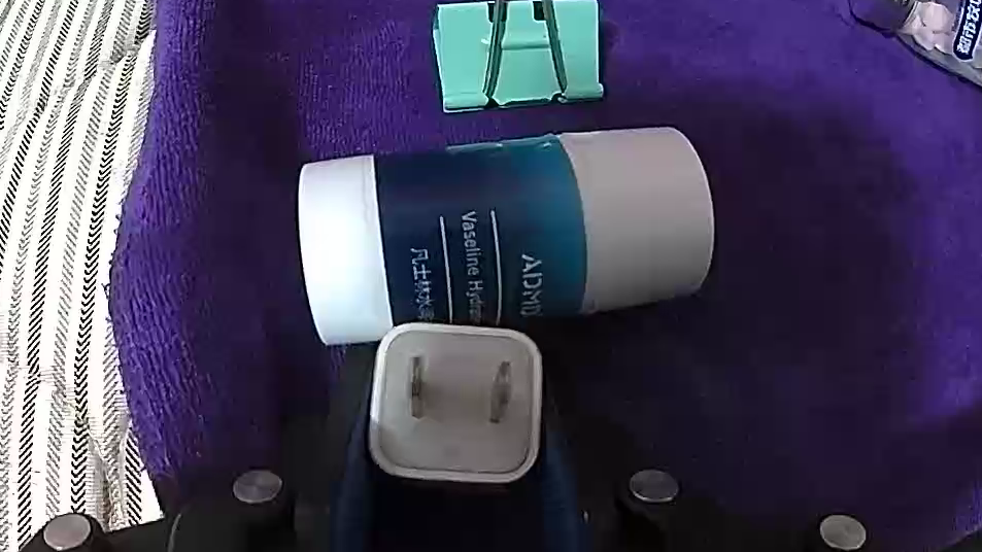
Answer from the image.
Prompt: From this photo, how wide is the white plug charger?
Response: 2.7cm.

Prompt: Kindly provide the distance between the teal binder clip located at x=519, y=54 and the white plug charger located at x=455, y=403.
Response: 8.9cm.

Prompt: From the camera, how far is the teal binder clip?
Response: 15.2cm.

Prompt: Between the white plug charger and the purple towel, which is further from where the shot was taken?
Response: The purple towel.

